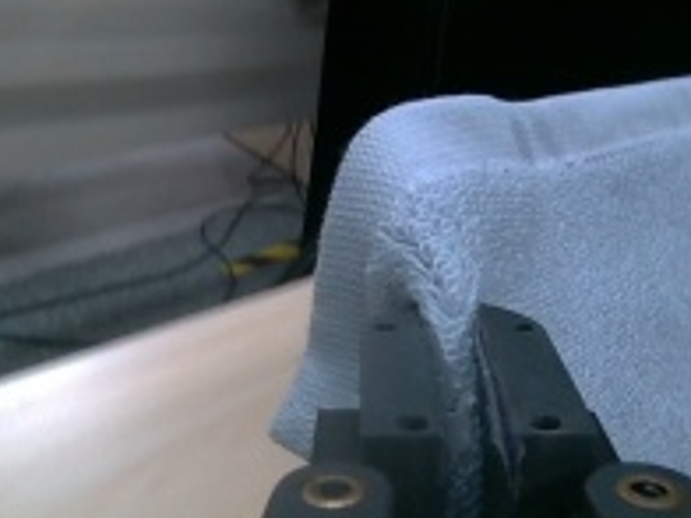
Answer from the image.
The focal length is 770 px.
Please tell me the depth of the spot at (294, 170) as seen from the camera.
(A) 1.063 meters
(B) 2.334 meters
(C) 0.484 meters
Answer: (B) 2.334 meters
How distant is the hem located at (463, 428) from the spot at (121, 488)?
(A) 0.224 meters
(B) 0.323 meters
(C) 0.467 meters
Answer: (B) 0.323 meters
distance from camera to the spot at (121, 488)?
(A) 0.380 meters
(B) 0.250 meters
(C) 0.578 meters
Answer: (A) 0.380 meters
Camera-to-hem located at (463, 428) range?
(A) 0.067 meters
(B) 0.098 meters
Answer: (B) 0.098 meters
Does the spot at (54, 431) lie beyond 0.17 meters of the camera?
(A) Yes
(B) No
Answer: (A) Yes
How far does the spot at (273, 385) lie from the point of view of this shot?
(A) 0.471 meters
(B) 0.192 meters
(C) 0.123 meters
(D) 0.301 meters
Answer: (A) 0.471 meters
